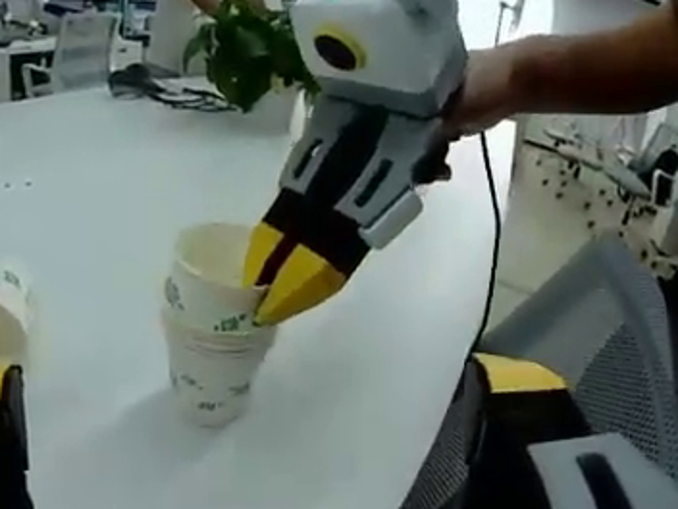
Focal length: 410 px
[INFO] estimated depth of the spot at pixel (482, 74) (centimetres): 21
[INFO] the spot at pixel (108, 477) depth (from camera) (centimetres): 20
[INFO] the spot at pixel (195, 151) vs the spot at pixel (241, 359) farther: spot at pixel (195, 151)
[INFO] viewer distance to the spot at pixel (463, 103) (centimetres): 20
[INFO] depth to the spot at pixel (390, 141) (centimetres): 20
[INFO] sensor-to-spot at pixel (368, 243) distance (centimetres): 20
